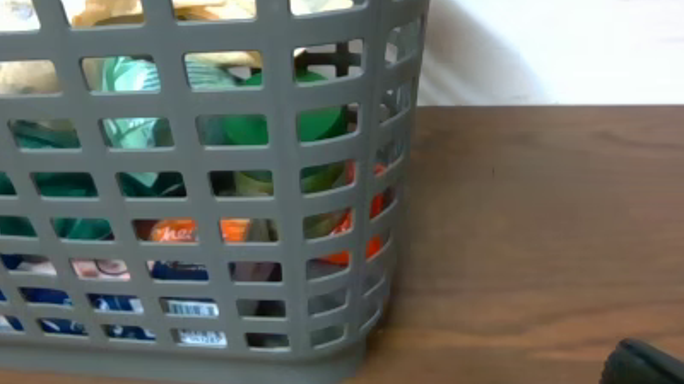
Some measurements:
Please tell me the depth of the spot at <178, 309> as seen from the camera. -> 10.2 inches.
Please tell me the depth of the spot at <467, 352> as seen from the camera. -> 12.7 inches.
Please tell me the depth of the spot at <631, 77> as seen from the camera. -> 23.2 inches.
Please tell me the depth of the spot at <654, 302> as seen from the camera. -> 13.9 inches.
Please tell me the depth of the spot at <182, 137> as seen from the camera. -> 7.5 inches.
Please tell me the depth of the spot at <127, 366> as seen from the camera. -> 11.9 inches.
